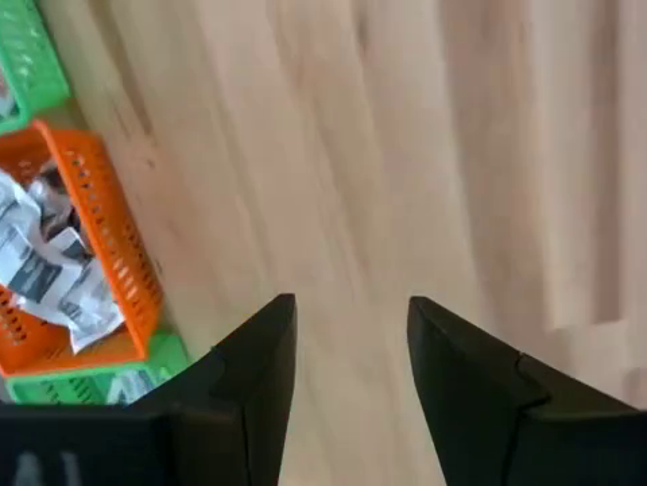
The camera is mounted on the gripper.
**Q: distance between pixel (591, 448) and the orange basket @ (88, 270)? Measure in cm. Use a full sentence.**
The direct distance between pixel (591, 448) and the orange basket @ (88, 270) works out to 28.4 centimetres.

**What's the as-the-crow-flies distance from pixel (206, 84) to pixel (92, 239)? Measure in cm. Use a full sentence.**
The Euclidean distance from pixel (206, 84) to pixel (92, 239) measures 11.0 centimetres.

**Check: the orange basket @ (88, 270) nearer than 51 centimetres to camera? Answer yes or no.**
Yes

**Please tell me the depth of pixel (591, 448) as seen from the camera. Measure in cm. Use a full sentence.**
From the viewpoint of this photo, pixel (591, 448) is 4.7 centimetres away.

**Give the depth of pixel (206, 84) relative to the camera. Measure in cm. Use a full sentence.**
Pixel (206, 84) lies at roughly 25.6 centimetres from the camera.

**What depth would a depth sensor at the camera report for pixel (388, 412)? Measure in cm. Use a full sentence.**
Along the camera's viewing axis, pixel (388, 412) is 32.5 centimetres out.

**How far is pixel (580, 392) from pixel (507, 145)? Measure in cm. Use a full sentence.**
The distance separating pixel (580, 392) and pixel (507, 145) is roughly 20.9 centimetres.

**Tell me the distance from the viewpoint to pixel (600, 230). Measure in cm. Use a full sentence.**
The image puts pixel (600, 230) at a depth of 25.6 centimetres.

